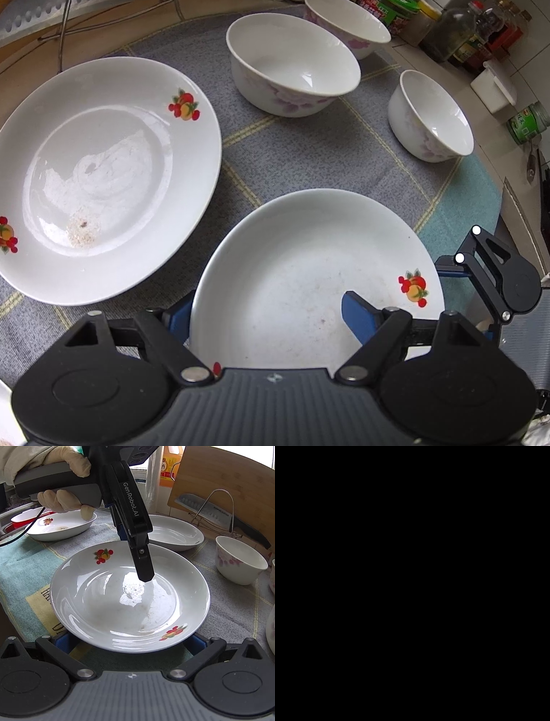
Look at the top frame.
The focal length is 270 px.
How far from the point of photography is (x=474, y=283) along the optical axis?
0.523 ft

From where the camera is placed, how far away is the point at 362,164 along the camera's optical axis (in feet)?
0.73

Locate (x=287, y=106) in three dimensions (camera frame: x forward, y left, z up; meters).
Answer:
(0.182, -0.009, 0.084)

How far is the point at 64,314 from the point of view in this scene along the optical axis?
122mm

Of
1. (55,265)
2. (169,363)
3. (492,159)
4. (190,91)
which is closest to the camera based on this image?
(169,363)

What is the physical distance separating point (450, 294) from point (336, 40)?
25.8 cm

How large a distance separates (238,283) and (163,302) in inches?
1.92

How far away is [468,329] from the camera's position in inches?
2.89

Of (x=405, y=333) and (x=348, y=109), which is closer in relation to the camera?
(x=405, y=333)

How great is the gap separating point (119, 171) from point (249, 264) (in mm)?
106

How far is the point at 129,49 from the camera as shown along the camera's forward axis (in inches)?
7.57

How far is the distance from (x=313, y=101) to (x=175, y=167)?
0.340ft

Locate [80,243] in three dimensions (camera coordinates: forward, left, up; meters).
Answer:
(0.134, 0.120, -0.012)

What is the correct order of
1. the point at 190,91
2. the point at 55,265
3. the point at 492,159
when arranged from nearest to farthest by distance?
1. the point at 55,265
2. the point at 190,91
3. the point at 492,159

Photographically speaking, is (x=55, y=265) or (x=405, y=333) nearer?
(x=405, y=333)

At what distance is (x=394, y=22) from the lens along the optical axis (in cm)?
30.9

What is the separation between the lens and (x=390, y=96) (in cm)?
27.4

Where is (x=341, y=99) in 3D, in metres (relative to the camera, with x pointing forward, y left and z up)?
(0.243, -0.066, 0.124)

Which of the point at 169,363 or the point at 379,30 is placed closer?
the point at 169,363

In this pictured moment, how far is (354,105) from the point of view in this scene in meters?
0.25

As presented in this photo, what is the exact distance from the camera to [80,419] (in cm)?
3.4

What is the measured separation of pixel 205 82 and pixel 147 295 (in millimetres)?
174

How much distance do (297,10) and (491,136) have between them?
0.40 meters
